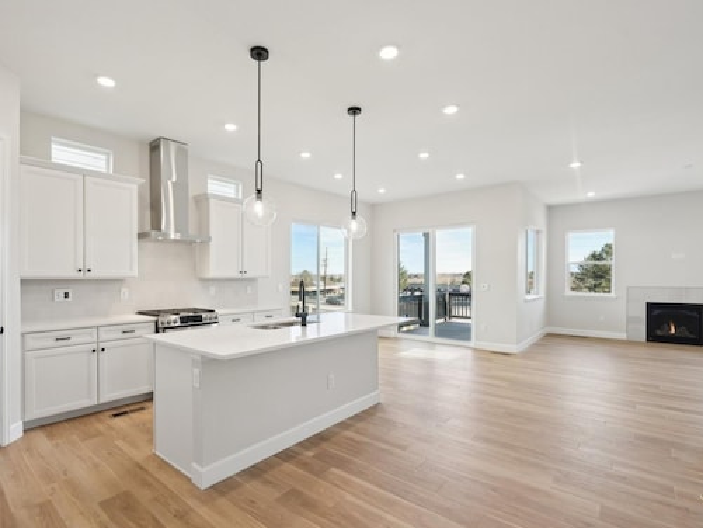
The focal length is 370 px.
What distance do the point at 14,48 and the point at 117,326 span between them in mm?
2395

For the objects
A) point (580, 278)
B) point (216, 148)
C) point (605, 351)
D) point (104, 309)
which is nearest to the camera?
point (104, 309)

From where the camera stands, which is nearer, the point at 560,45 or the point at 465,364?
the point at 560,45

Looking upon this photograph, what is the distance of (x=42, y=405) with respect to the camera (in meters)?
3.03

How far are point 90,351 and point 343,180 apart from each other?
445cm

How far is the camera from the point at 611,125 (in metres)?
4.23

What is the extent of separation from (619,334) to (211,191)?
8480mm

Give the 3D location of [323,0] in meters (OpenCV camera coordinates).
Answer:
(-0.18, -1.54, 2.24)

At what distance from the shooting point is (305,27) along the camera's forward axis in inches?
96.6

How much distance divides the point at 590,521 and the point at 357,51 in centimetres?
328

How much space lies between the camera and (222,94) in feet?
10.9

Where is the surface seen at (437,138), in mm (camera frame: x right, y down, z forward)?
(982, -1471, 4518)

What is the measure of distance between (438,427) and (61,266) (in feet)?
12.5

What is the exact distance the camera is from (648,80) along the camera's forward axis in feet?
10.8

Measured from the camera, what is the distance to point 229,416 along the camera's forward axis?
247 centimetres

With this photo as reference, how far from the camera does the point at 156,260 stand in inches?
176

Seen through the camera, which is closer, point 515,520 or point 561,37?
point 515,520

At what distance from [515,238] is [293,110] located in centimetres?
462

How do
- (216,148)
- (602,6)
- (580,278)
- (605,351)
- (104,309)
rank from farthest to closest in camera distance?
1. (580,278)
2. (605,351)
3. (216,148)
4. (104,309)
5. (602,6)

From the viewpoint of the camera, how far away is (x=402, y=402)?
399 cm

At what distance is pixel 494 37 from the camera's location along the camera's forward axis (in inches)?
104

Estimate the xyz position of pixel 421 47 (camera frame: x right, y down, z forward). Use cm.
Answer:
(48, -152, 271)
